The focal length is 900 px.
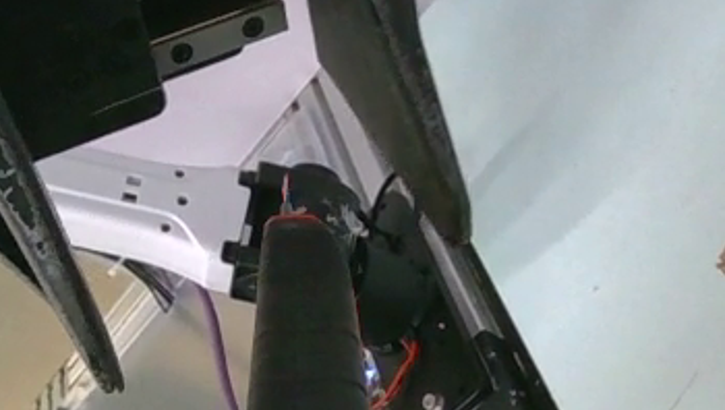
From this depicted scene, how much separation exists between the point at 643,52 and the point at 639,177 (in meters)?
0.086

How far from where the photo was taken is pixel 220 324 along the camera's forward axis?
79.9cm

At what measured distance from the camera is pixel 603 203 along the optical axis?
53.0 centimetres

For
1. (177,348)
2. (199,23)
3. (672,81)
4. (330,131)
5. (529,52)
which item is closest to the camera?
(199,23)

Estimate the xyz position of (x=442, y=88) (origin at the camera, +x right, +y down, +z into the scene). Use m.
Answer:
(0.059, -0.087, 0.697)

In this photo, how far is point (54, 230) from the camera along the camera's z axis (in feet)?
0.549

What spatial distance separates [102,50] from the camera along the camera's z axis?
0.214 meters

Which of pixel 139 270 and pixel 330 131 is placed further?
pixel 139 270

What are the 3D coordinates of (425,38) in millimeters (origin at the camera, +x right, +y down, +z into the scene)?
(49, -131, 742)

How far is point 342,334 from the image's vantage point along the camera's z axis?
13.3cm

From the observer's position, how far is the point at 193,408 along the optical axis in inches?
30.62

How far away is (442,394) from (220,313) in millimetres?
316

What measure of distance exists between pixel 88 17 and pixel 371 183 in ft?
1.665

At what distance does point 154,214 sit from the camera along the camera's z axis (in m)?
0.505

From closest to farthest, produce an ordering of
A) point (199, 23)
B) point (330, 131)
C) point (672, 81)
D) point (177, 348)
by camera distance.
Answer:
point (199, 23)
point (672, 81)
point (330, 131)
point (177, 348)

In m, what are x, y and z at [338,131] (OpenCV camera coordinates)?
(-0.022, -0.061, 0.782)

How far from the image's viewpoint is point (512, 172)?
0.600 m

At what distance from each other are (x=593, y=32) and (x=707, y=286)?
207 mm

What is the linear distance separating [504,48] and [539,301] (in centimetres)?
21.0

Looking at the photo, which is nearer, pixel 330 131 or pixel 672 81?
pixel 672 81

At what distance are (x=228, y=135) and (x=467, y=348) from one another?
0.404 meters

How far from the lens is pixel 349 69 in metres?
0.208

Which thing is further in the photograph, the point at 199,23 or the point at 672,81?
the point at 672,81
